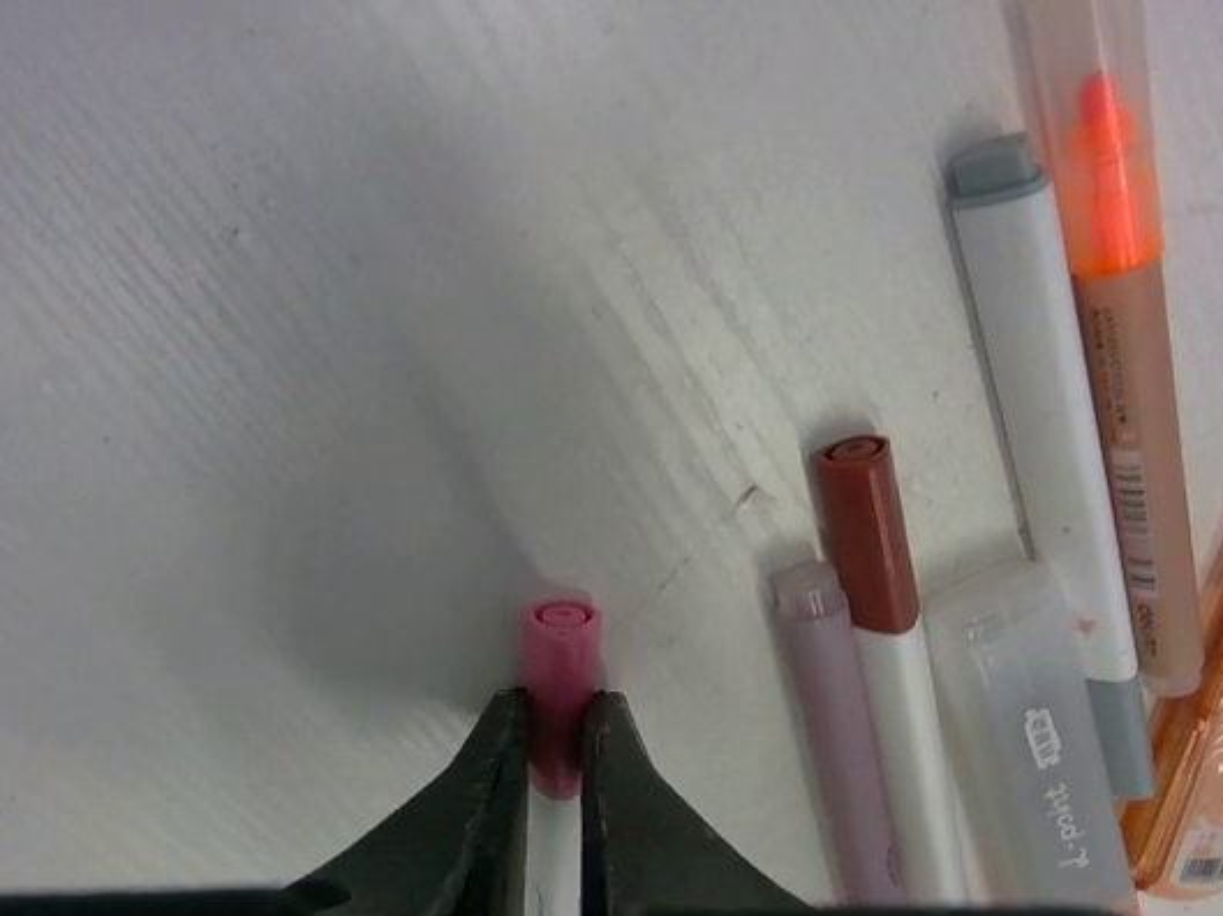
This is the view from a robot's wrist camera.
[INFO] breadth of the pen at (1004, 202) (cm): 1.2
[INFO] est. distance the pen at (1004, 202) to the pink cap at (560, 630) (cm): 8.6
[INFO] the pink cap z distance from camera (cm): 13.6
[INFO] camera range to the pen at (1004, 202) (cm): 12.1
